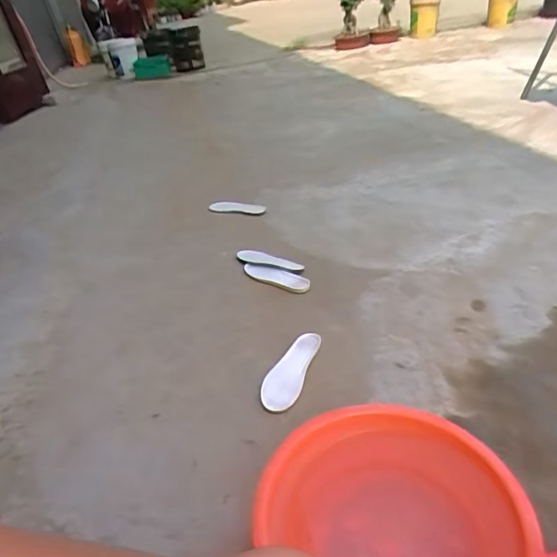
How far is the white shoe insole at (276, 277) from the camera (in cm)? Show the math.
Endpoints: (243, 266), (309, 288)
Actual size: about 19.8 cm
Size in pixels = sqrt((309 - 243)^2 + (288 - 266)^2) = 70 px
Focal length: about 470 px
Depth = focal length * actual size / size in pixels = 470 * 19.8 / 70 = 132.9 cm
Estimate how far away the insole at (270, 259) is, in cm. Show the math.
Endpoints: (236, 254), (304, 266)
Actual size: about 20.6 cm
Size in pixels = sqrt((304 - 236)^2 + (266 - 254)^2) = 69 px
Depth = focal length * actual size / size in pixels = 470 * 20.6 / 69 = 140.3 cm
